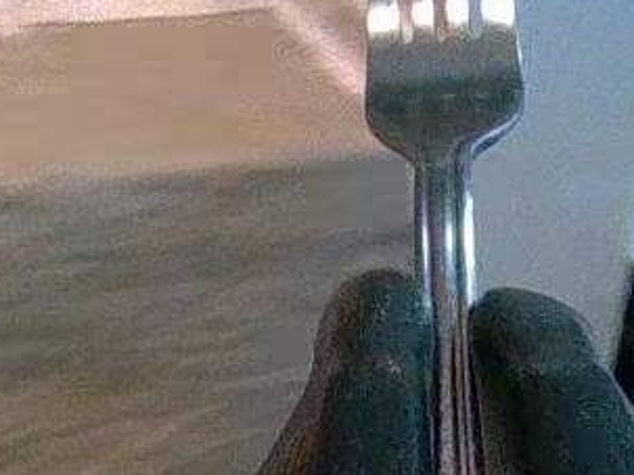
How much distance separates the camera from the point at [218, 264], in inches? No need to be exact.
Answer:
Approximately 13 in
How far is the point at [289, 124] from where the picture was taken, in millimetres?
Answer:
Approximately 341 mm
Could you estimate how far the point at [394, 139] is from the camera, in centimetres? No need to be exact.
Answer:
Approximately 12 cm
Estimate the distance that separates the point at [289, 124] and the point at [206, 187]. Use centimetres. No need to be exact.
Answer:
Approximately 5 cm
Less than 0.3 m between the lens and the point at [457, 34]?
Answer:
Yep
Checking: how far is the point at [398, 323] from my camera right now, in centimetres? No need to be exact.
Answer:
Approximately 9 cm
